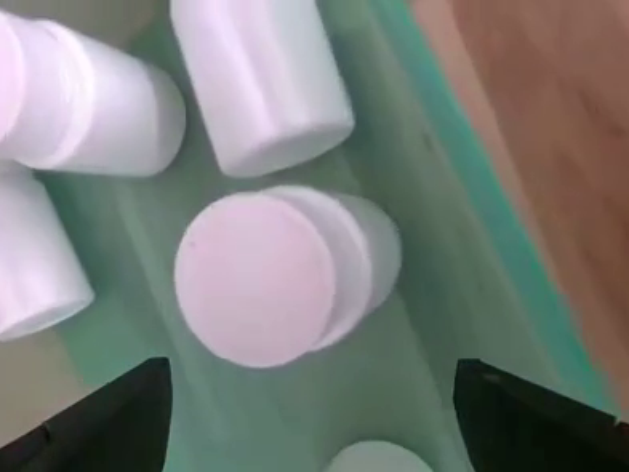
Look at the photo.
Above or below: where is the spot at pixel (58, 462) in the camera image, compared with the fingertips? below
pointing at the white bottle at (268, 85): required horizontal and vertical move left 1.2 cm; up 5.8 cm
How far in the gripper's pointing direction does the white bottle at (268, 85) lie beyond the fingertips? 4.3 cm
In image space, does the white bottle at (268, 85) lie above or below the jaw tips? above
